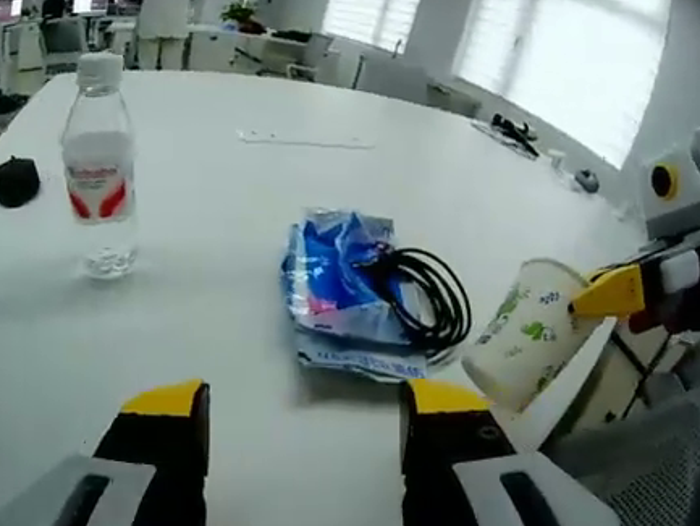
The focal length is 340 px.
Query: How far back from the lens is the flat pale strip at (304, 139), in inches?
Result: Somewhere near 23.8 inches.
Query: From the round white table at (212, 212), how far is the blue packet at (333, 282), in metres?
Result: It comes to 0.165 metres.
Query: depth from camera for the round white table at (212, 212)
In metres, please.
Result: 0.350 metres or so.
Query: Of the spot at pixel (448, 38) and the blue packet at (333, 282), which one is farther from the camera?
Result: the spot at pixel (448, 38)
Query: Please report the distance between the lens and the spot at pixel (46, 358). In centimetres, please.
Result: Approximately 16.1 centimetres.
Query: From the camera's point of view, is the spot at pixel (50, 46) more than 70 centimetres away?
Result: yes
